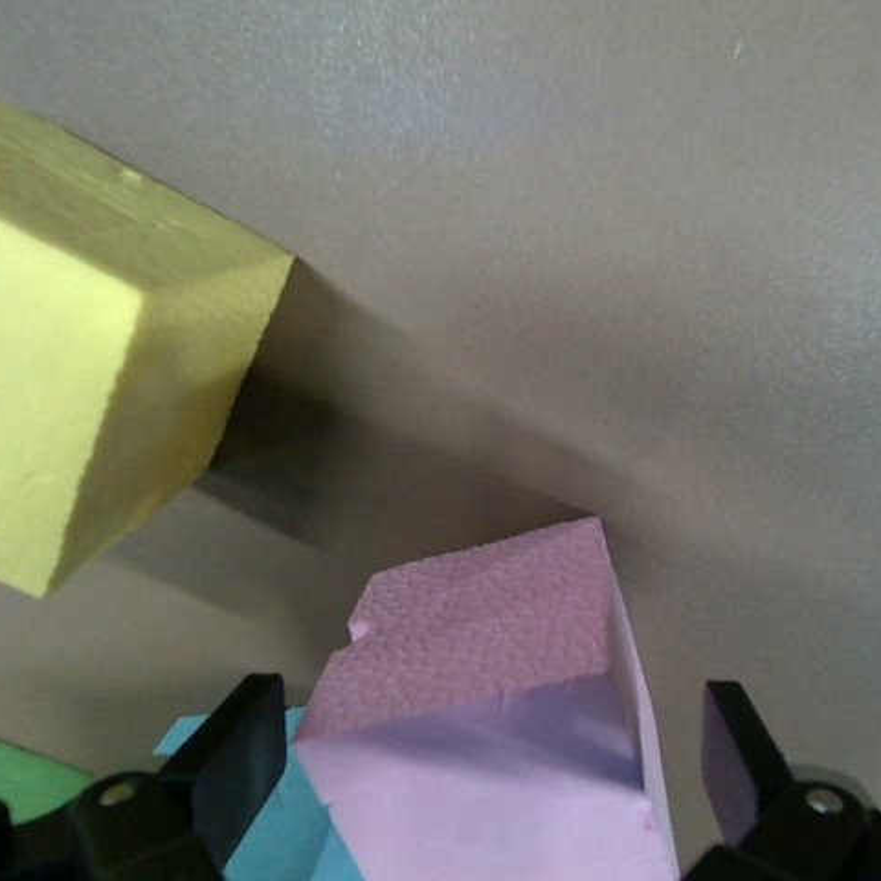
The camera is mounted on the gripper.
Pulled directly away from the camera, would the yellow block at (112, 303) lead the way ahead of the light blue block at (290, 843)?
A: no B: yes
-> A
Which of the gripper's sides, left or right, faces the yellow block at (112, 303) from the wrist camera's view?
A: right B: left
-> B
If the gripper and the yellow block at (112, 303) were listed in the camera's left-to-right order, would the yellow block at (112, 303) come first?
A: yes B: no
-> A
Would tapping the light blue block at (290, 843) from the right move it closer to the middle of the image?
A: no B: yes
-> A
